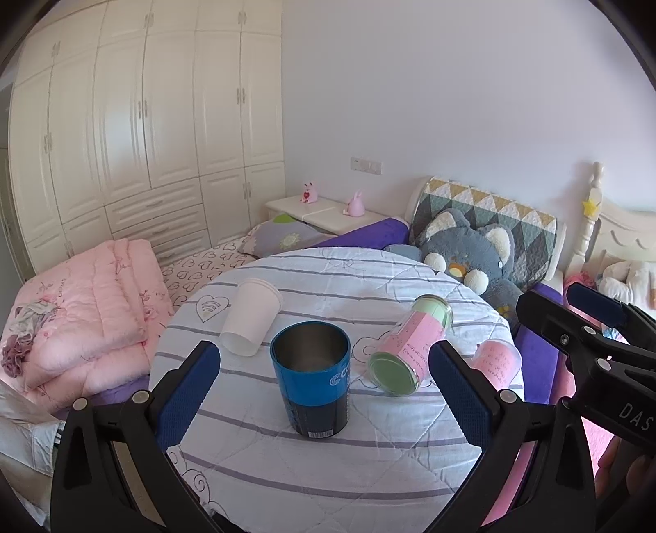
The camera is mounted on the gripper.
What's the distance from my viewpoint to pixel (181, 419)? 0.2 ft
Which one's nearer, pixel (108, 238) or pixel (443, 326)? Pixel (443, 326)
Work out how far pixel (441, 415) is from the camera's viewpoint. 0.8 ft
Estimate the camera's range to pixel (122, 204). 4.5 ft
